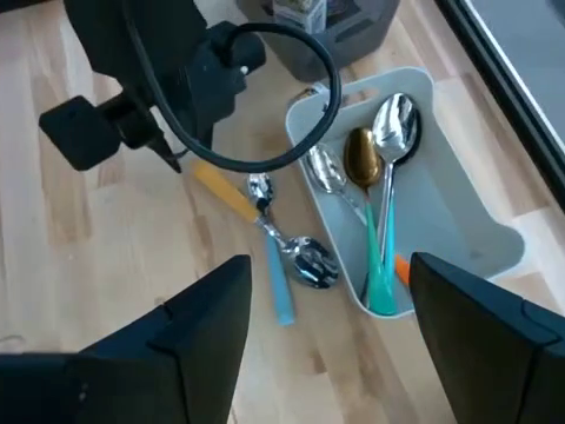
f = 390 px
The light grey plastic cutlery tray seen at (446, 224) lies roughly 29.0 centimeters from the fingertips.
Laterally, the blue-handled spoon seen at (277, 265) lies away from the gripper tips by 3.5 centimeters to the left.
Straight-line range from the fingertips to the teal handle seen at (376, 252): 21.8 centimeters.
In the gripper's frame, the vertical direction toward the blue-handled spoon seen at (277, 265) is down.
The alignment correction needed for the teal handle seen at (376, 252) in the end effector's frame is 5.0 centimeters to the right and 9.0 centimeters down.
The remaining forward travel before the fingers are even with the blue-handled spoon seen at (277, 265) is 22.4 centimeters.
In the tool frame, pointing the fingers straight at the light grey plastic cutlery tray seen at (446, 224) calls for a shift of 12.7 centimeters to the right and 8.7 centimeters down.
